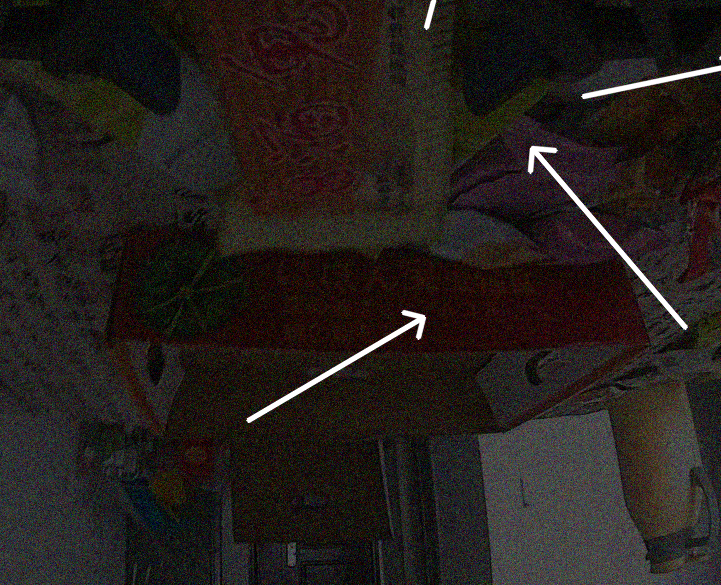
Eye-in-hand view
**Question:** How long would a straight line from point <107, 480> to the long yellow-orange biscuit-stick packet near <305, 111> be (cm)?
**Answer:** Around 247 cm.

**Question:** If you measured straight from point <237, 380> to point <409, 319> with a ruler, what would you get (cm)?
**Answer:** Around 24 cm.

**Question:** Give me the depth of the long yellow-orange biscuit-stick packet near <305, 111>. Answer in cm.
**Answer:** Around 15 cm.

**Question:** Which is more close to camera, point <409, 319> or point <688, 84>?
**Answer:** Point <688, 84>.

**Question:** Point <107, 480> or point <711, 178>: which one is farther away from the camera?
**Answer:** Point <107, 480>.

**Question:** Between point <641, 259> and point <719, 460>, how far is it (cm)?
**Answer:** Around 380 cm.

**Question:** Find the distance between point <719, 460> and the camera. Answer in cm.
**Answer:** Around 299 cm.

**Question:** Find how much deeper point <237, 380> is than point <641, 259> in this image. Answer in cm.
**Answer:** Around 11 cm.

